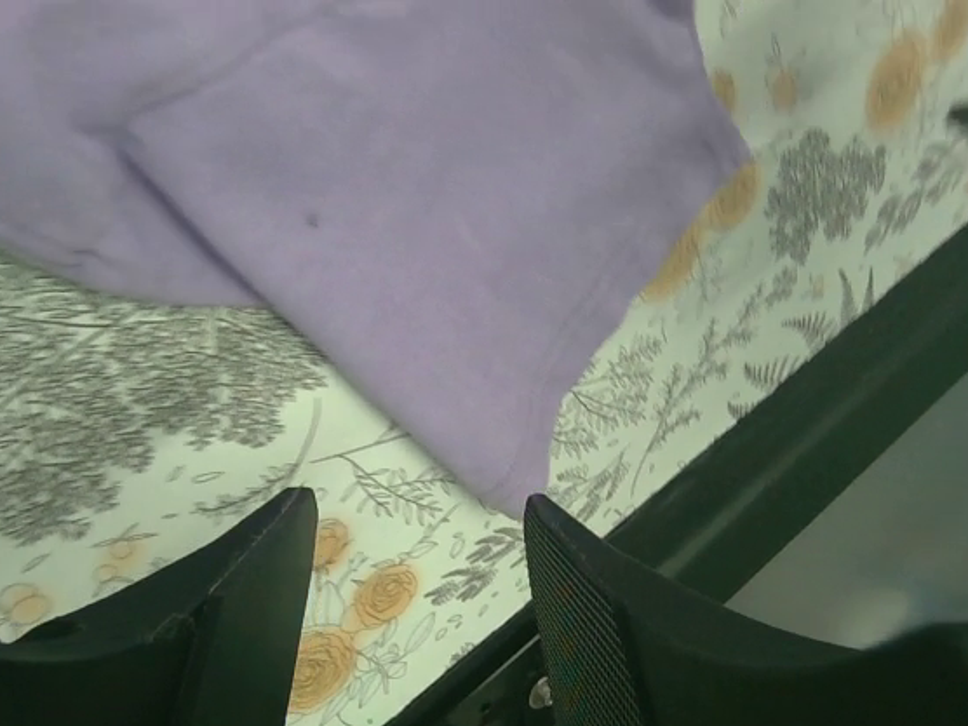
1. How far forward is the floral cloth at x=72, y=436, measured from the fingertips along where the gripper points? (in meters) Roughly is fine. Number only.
0.03
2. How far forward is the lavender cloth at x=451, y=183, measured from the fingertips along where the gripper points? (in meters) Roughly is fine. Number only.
0.11
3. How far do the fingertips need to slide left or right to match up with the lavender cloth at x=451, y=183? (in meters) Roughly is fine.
right by 0.01
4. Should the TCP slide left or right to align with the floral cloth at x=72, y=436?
left
